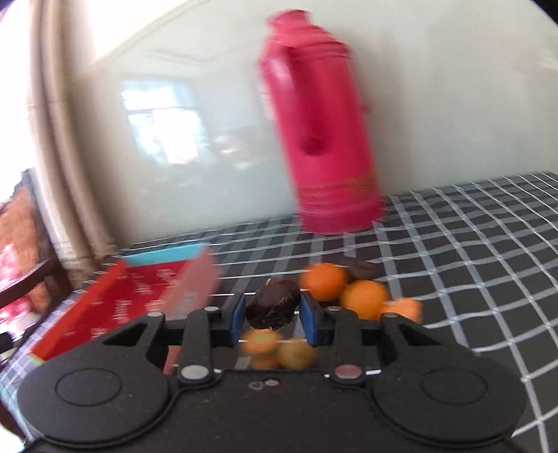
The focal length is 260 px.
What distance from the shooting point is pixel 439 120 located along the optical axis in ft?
1.316

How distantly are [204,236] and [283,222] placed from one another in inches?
6.98

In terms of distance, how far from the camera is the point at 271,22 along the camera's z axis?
314 mm

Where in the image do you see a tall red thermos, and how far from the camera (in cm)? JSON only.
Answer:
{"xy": [324, 139], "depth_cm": 33.7}

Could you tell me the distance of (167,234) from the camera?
661 mm

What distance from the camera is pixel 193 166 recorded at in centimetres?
56.6

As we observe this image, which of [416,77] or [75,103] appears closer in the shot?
[416,77]

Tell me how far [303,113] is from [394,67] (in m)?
0.270

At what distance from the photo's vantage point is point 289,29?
0.970 ft

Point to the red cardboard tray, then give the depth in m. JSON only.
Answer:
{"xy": [118, 306], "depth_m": 0.342}

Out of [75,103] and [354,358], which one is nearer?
[354,358]

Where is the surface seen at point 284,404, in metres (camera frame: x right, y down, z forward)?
(0.002, 0.036, 0.047)

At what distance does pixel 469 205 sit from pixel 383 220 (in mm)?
162

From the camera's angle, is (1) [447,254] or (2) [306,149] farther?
(2) [306,149]

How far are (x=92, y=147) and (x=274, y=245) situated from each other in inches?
25.30

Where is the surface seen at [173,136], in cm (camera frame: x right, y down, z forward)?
(-23.4, -23.5, 54.6)

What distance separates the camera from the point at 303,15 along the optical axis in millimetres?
296

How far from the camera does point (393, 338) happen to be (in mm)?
70

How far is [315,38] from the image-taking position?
284 millimetres

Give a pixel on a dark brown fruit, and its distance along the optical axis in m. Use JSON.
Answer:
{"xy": [273, 308], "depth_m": 0.116}
